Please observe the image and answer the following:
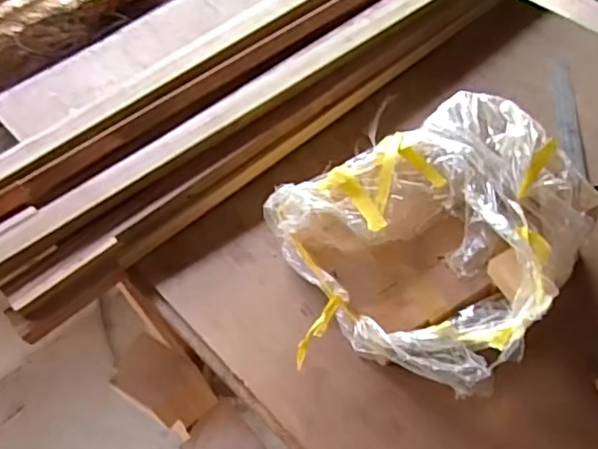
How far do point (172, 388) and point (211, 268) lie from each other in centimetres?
17.7

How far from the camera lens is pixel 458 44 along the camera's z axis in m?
0.973

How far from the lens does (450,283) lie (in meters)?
0.669

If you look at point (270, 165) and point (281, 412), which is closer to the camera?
point (281, 412)

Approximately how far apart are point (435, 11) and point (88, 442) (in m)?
1.197

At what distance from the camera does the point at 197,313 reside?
75.7 centimetres

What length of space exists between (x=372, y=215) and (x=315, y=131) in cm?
25.0

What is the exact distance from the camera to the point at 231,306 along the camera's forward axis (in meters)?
0.761

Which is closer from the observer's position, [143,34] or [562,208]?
[562,208]

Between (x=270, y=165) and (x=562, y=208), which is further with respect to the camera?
(x=270, y=165)

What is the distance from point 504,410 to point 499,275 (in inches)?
5.96

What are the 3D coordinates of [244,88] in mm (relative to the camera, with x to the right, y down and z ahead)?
(-74, -193, 908)

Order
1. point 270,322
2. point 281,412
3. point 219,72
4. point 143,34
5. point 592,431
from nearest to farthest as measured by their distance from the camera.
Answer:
point 592,431 < point 281,412 < point 270,322 < point 219,72 < point 143,34

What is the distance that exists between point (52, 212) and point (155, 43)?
40.7cm

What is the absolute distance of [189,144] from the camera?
2.837ft

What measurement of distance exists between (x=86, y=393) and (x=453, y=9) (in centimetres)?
117.8

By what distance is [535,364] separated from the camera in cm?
63.5

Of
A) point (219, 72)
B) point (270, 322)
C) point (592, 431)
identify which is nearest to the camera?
point (592, 431)

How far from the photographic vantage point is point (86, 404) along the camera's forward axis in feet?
4.791

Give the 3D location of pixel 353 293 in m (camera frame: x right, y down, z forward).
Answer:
(0.064, 0.082, 0.689)

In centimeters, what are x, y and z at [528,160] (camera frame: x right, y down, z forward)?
(26.3, -7.3, 66.1)

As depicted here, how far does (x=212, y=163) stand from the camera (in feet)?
2.820

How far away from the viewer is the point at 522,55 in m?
0.936
